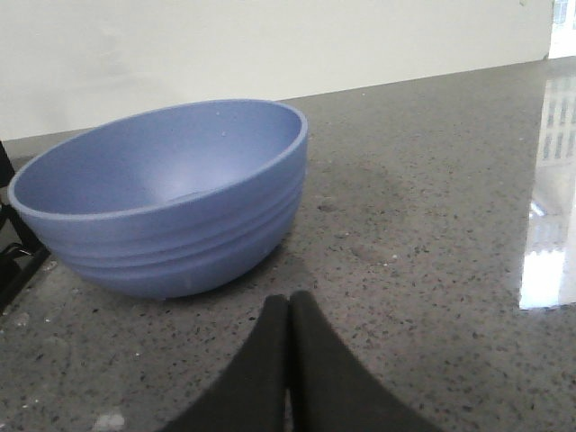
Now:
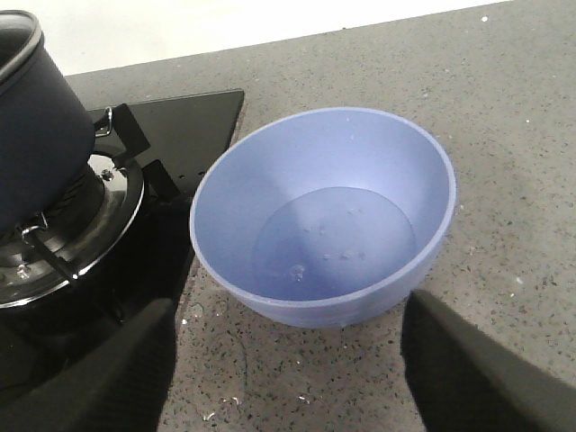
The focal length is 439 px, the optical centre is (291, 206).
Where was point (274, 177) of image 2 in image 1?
[140, 176]
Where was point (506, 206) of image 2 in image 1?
[379, 201]
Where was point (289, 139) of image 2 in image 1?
[158, 136]
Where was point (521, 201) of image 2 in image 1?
[393, 196]
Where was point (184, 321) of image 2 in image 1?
[2, 331]
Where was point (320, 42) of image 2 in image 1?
hidden
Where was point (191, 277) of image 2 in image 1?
[25, 289]
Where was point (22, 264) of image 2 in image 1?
out of view
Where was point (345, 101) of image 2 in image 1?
hidden
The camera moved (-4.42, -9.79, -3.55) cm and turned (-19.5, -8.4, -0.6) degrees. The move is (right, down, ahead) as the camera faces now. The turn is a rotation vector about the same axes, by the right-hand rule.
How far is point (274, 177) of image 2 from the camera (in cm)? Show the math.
Match in image 1: (140, 176)
Lens distortion: small
Corrected for the turn = (140, 176) rotated by (19.5, 8.4, 0.6) degrees = (201, 19)
Disparity in y = 19 - 177 = -158 px
Pixels from centre = 19 - 206 = -187 px
Depth = (focal length * move down - pixels from centre * move ahead) / disparity = (439 * (-9.79) - (-187) * (-3.55)) / (-158) = (-4297.81 - 663.85) / (-158) = -4961.66 / (-158) = 31.4 cm
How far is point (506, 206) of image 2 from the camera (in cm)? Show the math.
Match in image 1: (379, 201)
Lens distortion: small
Corrected for the turn = (379, 201) rotated by (19.5, 8.4, 0.6) degrees = (458, 42)
Disparity in y = 42 - 206 = -164 px
Pixels from centre = 42 - 206 = -164 px
Depth = (focal length * move down - pixels from centre * move ahead) / disparity = (439 * (-9.79) - (-164) * (-3.55)) / (-164) = (-4297.81 - 582.2) / (-164) = -4880.01 / (-164) = 29.8 cm
